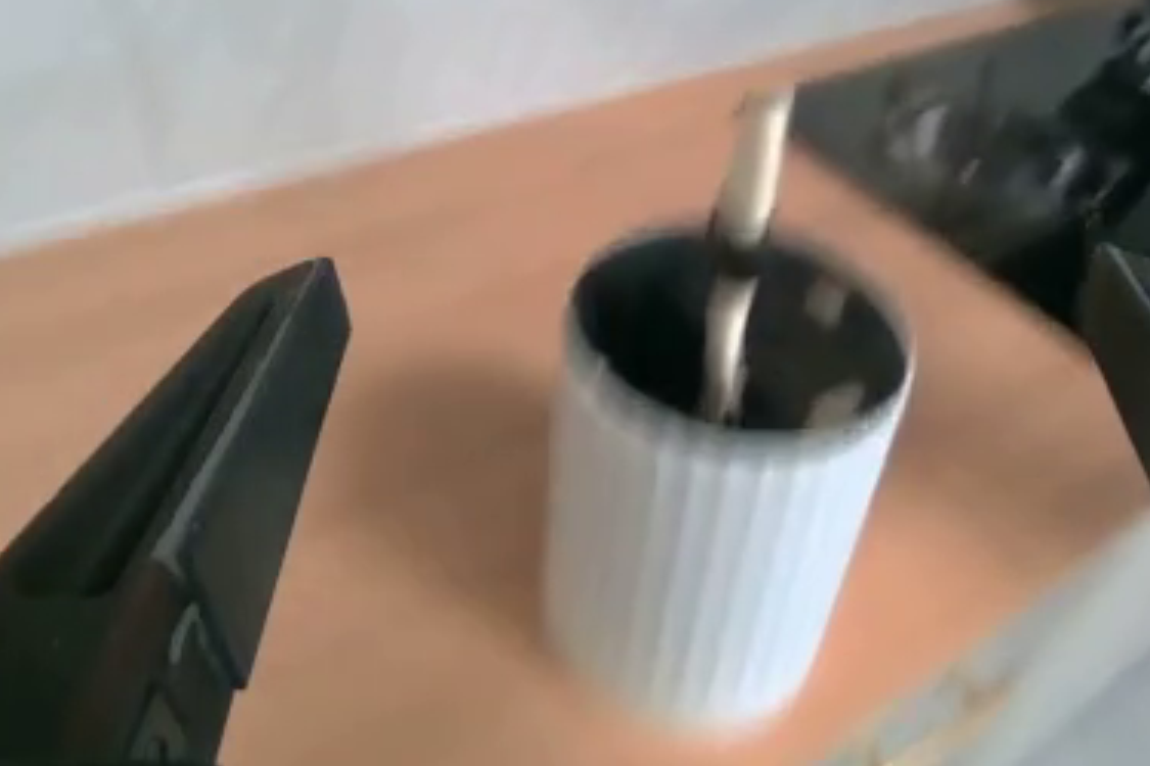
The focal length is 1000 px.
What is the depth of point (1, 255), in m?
0.693
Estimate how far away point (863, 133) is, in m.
0.965
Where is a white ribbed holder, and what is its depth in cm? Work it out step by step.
Location: (703, 519)
Edge pixels: (552, 469), (865, 514)
Size in pixels = sqrt((865 - 552)**2 + (514 - 469)**2) = 316 px
True size ~ 13.4 cm
Depth = focal length * true size / size in pixels = 1000 * 13.4 / 316 = 42.4 cm
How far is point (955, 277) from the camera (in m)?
0.811
